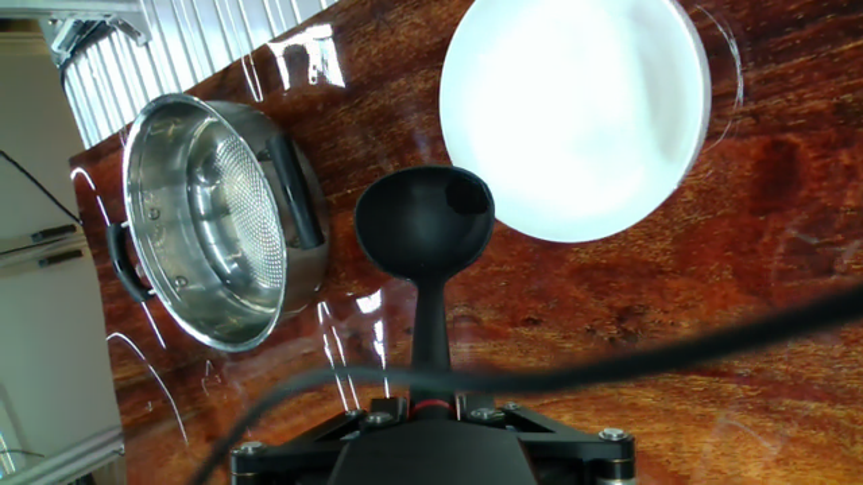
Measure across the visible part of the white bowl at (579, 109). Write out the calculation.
Physical size ≈ 18.5 cm
Edge pixels: (441, 121), (708, 121)
Size in the image = 708 − 441 = 267 px
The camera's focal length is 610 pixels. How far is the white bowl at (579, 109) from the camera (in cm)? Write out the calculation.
Distance = focal length × physical size ÷ size in the image = 610 × 18.5 ÷ 267 = 42.3 cm
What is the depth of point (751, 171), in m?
0.421
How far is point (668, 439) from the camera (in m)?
0.507
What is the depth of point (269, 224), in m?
0.713
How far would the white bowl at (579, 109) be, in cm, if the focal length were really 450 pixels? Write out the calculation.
Distance = focal length × physical size ÷ size in the image = 450 × 18.5 ÷ 267 = 31.2 cm
